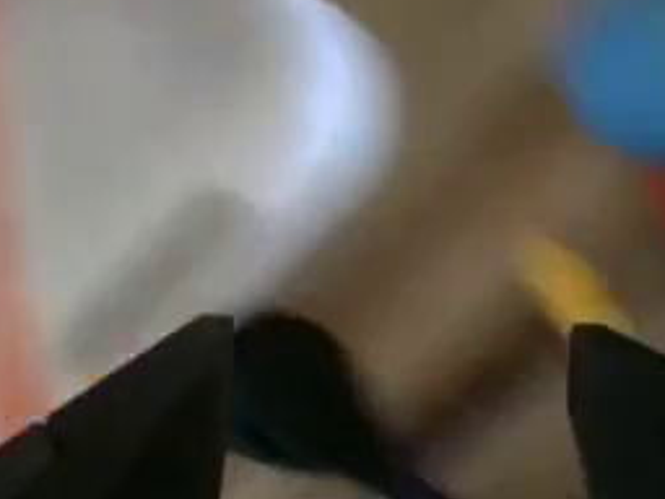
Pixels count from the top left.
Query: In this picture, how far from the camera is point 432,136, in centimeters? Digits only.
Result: 27.7
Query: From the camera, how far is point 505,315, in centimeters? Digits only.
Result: 32.3
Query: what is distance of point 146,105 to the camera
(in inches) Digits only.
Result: 9.2
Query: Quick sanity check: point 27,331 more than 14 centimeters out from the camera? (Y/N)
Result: Y.
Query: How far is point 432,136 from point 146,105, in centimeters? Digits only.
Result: 9.5
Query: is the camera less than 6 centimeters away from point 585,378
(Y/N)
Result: N.
